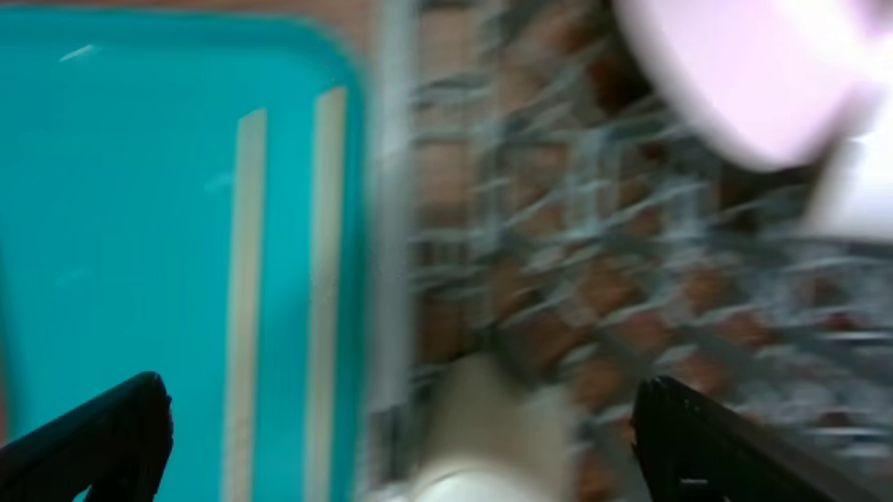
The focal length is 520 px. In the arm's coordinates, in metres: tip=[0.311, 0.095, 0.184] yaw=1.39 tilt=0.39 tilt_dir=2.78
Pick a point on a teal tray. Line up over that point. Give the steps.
Teal tray: at (94, 98)
Spot straight below the gripper: (381, 274)
Error right in the image ≈ -0.150 m
Error up in the image ≈ 0.087 m
Image right, in the arm's axes = (cos(yaw), sin(yaw)) = (cos(1.39), sin(1.39)) = (0.180, 0.984)
Image up, in the arm's axes = (-sin(yaw), cos(yaw)) = (-0.984, 0.180)
Move = error right * image right + error up * image up = -0.150 * (0.180, 0.984) + 0.087 * (-0.984, 0.180) = (-0.113, -0.132) m
Goal = tip + move = (0.311, 0.095) + (-0.113, -0.132) = (0.198, -0.037) m
Length of the move = sqrt((-0.113)^2 + (-0.132)^2) = 0.174 m
Lined up to begin with (within 0.02 m)? 0.174 >= 0.02, so no
